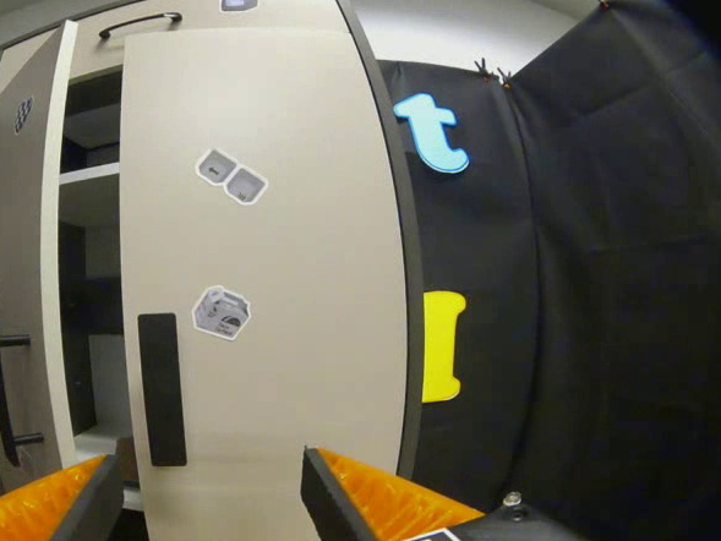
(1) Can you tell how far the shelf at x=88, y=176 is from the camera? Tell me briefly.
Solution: Its depth is about 39.4 cm.
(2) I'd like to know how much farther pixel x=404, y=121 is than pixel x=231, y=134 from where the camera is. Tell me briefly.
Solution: Something like 67.6 cm.
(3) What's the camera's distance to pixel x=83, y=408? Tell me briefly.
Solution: Its depth is about 52.9 cm.
